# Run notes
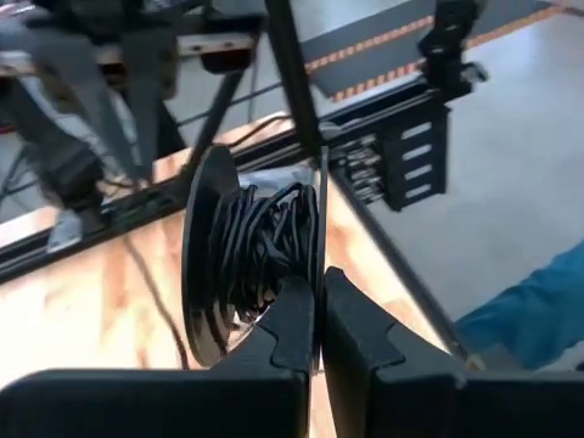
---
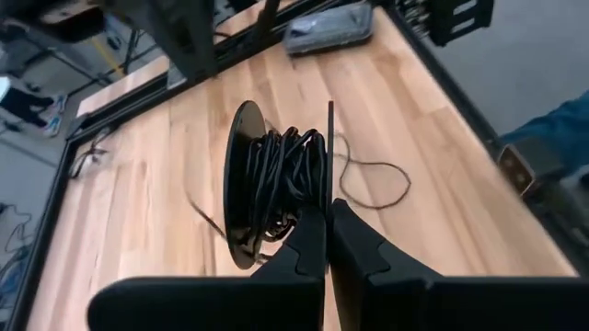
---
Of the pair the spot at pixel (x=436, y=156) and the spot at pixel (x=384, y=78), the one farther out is the spot at pixel (x=384, y=78).
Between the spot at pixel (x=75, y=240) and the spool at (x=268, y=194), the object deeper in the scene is the spot at pixel (x=75, y=240).
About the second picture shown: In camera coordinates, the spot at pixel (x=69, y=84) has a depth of 9 ft.
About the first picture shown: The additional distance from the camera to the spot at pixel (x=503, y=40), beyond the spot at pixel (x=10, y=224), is 5 ft.
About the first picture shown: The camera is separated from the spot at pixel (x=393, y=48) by 8 ft.
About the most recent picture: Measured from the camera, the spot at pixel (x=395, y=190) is 1 ft away.
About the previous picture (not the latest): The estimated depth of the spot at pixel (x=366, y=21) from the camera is 9 ft.
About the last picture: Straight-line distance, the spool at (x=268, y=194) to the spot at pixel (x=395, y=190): 1 ft.
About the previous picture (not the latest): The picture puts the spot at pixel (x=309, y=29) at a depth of 9 ft.
